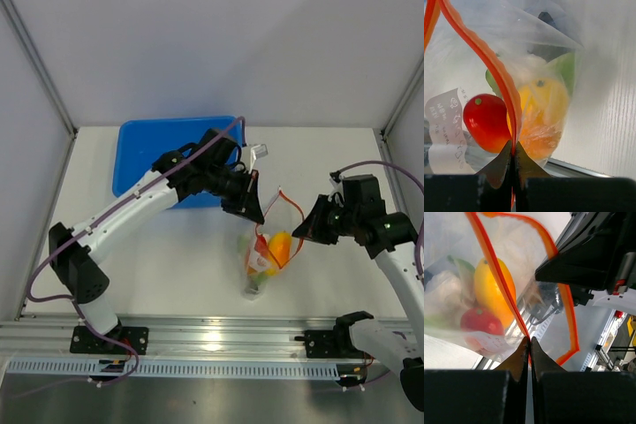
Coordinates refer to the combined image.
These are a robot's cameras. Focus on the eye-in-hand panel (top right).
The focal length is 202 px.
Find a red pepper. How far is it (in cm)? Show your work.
Position in the image: (485, 122)
Edge pixels: (466, 127), (506, 120)
Apparent size = √((506 - 466)² + (127 - 120)²) = 41 px
Physical size ≈ 4.2 cm
Distance from the camera = focal length × physical size / apparent size = 202 × 4.2 / 41 = 20.7 cm
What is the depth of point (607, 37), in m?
0.285
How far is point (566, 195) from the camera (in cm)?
3.5
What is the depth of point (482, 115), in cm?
21.0
